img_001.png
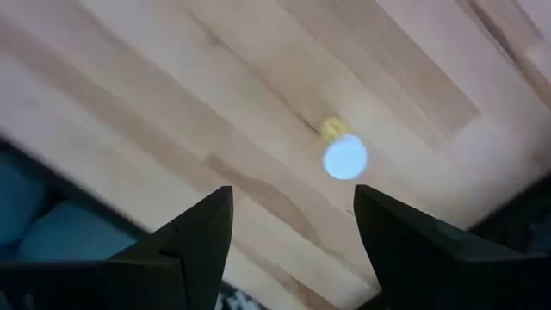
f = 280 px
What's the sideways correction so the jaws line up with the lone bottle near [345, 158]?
right: 32 millimeters
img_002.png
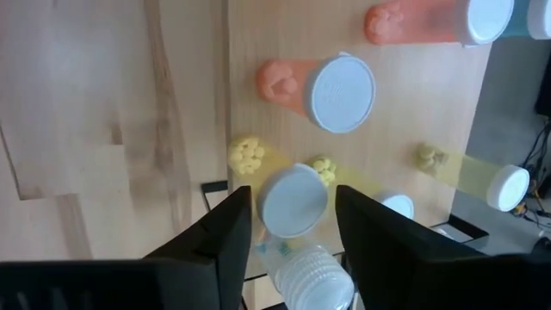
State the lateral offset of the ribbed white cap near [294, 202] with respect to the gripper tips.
left: 3 millimeters
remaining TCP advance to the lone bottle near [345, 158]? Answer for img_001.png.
around 59 millimeters
